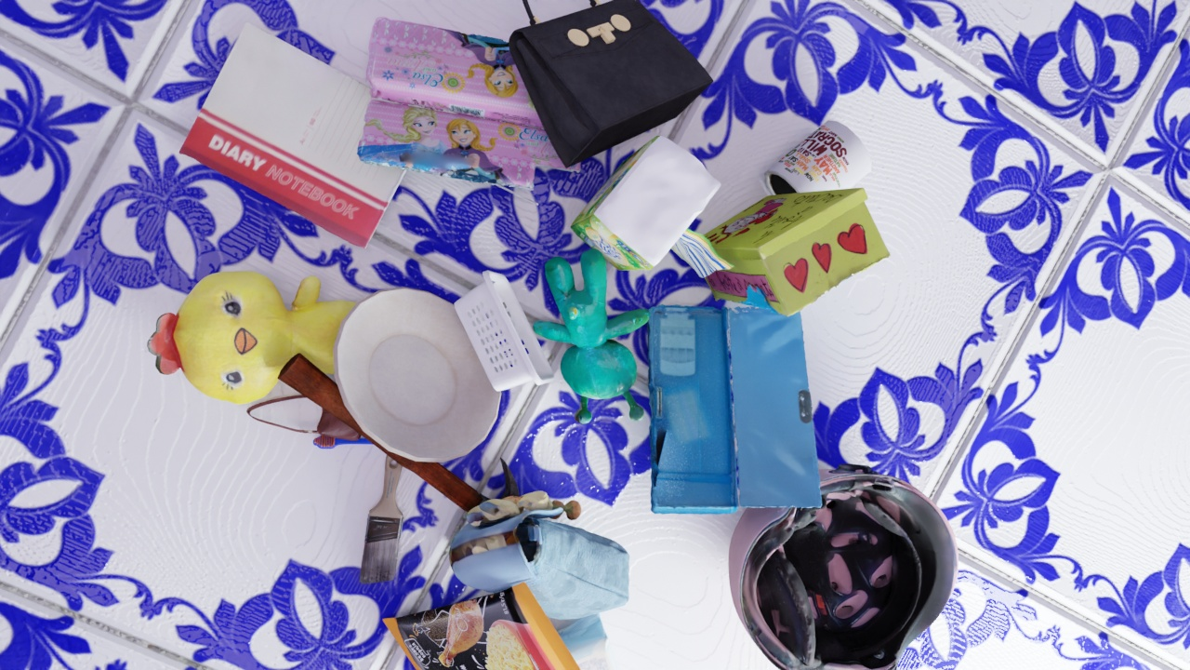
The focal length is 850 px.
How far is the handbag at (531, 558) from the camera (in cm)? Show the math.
Endpoints: (456, 533), (628, 600)
True span ≈ 19.5 cm
Span in the image = √((628 − 456)² + (600 − 533)²) = 185 px
Depth = focal length × true span ÷ span in the image = 850 × 19.5 ÷ 185 = 89.6 cm
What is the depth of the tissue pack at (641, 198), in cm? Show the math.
Endpoints: (572, 225), (730, 267)
True span ≈ 16.6 cm
Span in the image = √((730 − 572)² + (267 − 225)²) = 163 px
Depth = focal length × true span ÷ span in the image = 850 × 16.6 ÷ 163 = 86.6 cm
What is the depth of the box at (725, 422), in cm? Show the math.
Endpoints: (734, 307), (734, 512)
True span ≈ 21.9 cm
Span in the image = 512 − 307 = 205 px
Depth = focal length × true span ÷ span in the image = 850 × 21.9 ÷ 205 = 90.8 cm
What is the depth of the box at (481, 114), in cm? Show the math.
Endpoints: (364, 128), (579, 166)
True span ≈ 22.5 cm
Span in the image = √((579 − 364)² + (166 − 128)²) = 218 px
Depth = focal length × true span ÷ span in the image = 850 × 22.5 ÷ 218 = 87.7 cm
